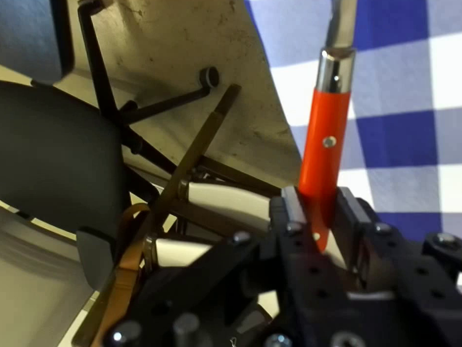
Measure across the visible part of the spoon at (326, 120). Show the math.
Actual size ≈ 1.5 cm
Opposite edges: (309, 118), (346, 123)
Apparent size = √((346 − 309)² + (123 − 118)²) = 37 px
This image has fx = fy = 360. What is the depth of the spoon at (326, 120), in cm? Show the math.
Depth = focal length × actual size ÷ apparent size = 360 × 1.5 ÷ 37 = 14.6 cm
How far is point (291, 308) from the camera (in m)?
0.095
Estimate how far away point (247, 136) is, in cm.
133.6
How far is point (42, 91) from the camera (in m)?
0.899
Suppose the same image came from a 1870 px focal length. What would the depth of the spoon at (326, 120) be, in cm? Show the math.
Depth = focal length × actual size ÷ apparent size = 1870 × 1.5 ÷ 37 = 75.8 cm
